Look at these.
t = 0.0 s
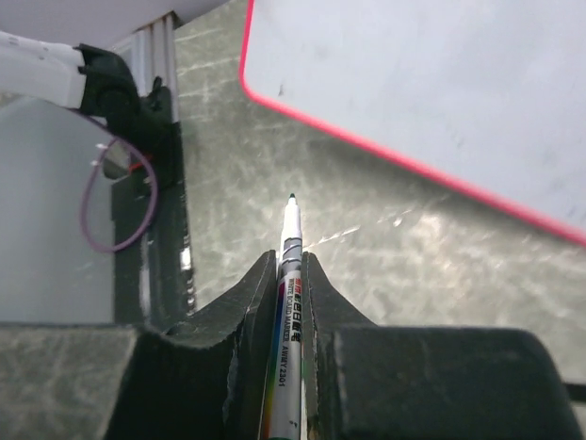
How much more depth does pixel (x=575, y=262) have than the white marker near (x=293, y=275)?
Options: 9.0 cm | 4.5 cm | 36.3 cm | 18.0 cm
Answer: 18.0 cm
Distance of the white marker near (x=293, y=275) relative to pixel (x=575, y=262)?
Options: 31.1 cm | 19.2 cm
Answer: 31.1 cm
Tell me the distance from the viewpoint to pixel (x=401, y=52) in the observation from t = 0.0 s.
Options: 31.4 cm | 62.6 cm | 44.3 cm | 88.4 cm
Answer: 31.4 cm
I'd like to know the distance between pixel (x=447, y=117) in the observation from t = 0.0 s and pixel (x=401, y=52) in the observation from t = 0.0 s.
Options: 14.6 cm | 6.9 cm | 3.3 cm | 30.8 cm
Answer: 6.9 cm
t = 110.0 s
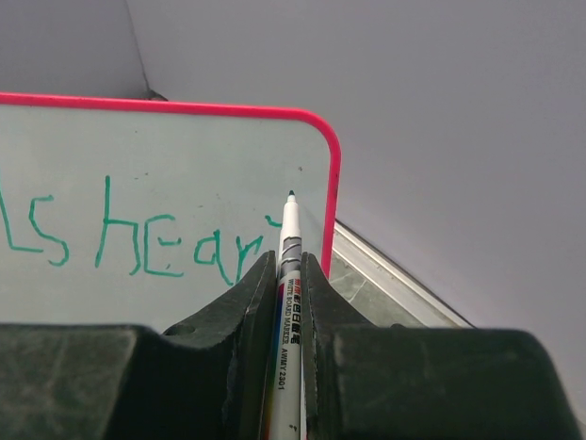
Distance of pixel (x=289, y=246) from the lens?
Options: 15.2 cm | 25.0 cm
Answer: 15.2 cm
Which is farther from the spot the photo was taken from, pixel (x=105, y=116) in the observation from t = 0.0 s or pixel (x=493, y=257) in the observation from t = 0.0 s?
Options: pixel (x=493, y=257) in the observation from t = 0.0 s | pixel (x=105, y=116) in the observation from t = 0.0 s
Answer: pixel (x=105, y=116) in the observation from t = 0.0 s
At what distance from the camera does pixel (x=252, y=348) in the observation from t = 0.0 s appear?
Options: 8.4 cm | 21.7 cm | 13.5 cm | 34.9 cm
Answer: 8.4 cm
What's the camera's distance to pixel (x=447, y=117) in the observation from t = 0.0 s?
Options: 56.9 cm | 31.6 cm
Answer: 31.6 cm
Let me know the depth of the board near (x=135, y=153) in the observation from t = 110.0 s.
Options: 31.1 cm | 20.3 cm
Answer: 20.3 cm
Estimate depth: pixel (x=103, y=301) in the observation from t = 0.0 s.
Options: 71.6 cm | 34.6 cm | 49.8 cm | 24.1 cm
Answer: 49.8 cm
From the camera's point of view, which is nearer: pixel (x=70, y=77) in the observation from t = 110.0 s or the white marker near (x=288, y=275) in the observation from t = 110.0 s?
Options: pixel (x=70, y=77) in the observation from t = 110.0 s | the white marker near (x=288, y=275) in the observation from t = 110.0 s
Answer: the white marker near (x=288, y=275) in the observation from t = 110.0 s
